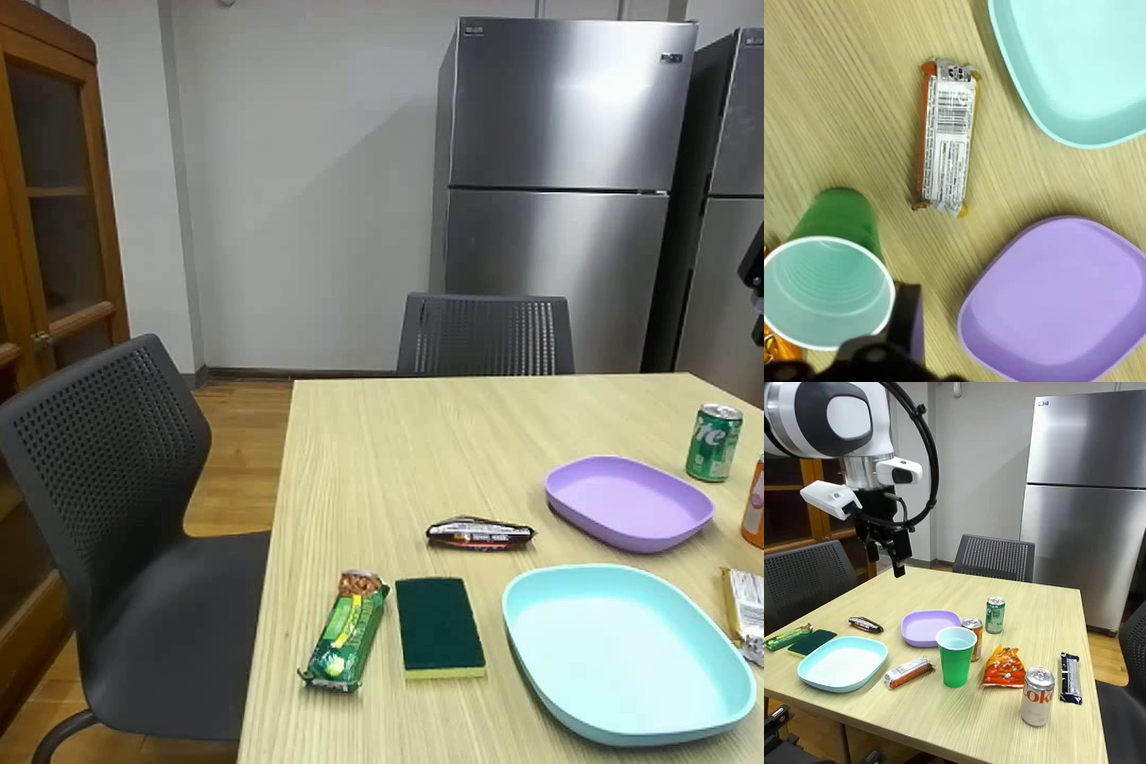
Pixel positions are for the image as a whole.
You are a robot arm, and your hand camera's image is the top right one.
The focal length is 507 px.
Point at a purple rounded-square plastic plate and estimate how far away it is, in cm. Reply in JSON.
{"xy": [1063, 299], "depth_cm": 51.4}
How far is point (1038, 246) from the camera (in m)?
0.48
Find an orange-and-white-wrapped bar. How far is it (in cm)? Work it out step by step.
Pixel: (949, 135)
Endpoints: (920, 134), (970, 140)
Size in pixels = √((970 − 920)² + (140 − 134)²) = 50 px
Physical size ≈ 3.9 cm
Depth = focal length × physical size ÷ size in pixels = 507 × 3.9 ÷ 50 = 39.5 cm
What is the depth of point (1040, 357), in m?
0.55
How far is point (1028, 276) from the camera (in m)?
0.49
